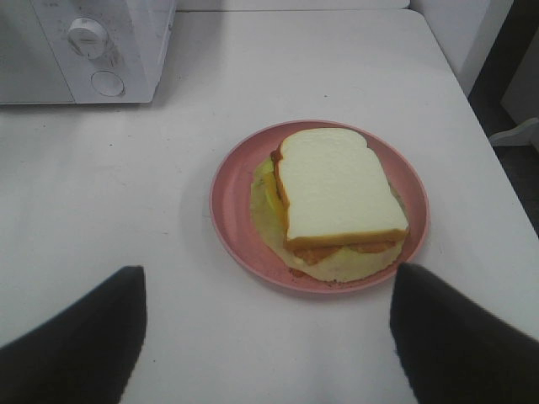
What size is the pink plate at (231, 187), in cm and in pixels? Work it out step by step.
Real span: about 20.8 cm
Edges: (210, 206), (427, 206)
Span in the image = 427 - 210 = 217 px
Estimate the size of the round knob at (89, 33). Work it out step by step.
Real span: about 3.8 cm
Edges: (80, 55), (95, 21)
Span in the image = sqrt((95 - 80)^2 + (55 - 21)^2) = 37 px
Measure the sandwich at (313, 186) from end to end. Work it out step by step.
Real span: about 15.3 cm
Edges: (287, 137), (361, 277)
Span in the image = sqrt((361 - 287)^2 + (277 - 137)^2) = 158 px
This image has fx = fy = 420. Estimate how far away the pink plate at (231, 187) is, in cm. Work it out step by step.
Distance = focal length * real span / span in the image = 420 * 20.8 / 217 = 40.3 cm
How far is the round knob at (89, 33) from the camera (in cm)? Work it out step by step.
Distance = focal length * real span / span in the image = 420 * 3.8 / 37 = 43.1 cm
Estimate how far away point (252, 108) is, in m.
0.53
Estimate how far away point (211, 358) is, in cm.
33.9
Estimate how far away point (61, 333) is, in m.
0.08
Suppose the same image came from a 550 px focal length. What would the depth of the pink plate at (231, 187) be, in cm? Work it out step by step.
Distance = focal length * real span / span in the image = 550 * 20.8 / 217 = 52.7 cm
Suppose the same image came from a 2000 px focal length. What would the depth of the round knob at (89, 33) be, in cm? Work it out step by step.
Distance = focal length * real span / span in the image = 2000 * 3.8 / 37 = 205.4 cm
